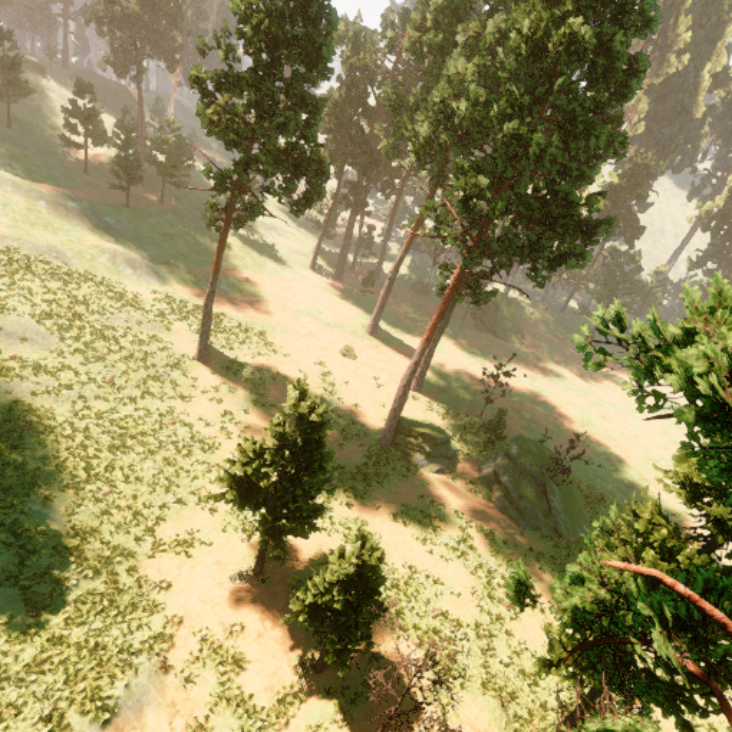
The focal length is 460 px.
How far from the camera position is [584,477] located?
35.9 m

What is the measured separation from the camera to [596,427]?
4521cm

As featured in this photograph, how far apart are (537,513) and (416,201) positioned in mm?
63901

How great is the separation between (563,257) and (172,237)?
37245 mm

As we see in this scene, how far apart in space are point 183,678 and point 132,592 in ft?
12.9

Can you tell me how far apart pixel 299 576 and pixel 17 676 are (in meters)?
9.62

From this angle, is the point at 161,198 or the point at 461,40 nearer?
the point at 461,40

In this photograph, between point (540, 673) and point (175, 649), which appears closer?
point (540, 673)

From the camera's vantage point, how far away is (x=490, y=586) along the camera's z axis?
2270 centimetres

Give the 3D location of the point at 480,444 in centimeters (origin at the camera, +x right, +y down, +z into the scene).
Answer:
(888, 615, 3548)

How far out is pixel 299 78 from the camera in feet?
75.3

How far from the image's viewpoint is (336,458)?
2843 cm

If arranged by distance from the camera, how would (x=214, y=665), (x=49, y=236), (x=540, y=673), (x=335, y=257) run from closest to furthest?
1. (x=540, y=673)
2. (x=214, y=665)
3. (x=49, y=236)
4. (x=335, y=257)

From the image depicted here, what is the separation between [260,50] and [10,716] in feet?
85.5

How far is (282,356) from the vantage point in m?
36.8

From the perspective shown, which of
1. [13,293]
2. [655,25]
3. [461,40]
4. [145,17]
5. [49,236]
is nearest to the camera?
[655,25]

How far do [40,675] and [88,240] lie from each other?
32580 millimetres

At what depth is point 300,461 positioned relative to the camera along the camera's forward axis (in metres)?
17.1

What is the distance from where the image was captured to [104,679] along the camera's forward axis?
13.5m

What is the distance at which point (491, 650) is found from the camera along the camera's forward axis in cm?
1921

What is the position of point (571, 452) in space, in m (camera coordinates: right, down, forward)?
(17.60, 7.48, 38.88)

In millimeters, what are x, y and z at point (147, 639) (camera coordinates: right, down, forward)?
(-7324, 9178, 15127)
